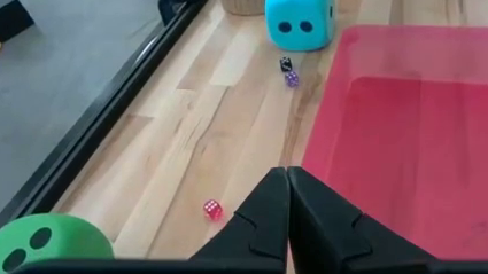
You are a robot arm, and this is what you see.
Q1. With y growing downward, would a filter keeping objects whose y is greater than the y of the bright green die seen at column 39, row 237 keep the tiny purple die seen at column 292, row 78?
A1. No

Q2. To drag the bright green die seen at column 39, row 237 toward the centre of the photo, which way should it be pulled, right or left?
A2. Right

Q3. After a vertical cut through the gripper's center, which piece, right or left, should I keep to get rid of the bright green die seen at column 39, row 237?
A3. Right

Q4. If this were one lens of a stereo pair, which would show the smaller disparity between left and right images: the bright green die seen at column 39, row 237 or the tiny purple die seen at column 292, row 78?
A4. The tiny purple die

